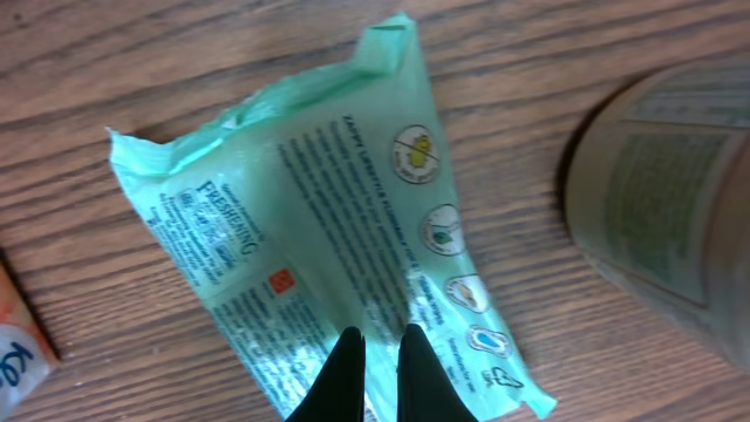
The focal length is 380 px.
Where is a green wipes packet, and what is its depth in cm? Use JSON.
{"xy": [340, 223], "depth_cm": 8.8}
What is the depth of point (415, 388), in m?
0.064
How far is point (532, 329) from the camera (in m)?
0.128
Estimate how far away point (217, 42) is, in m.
0.097
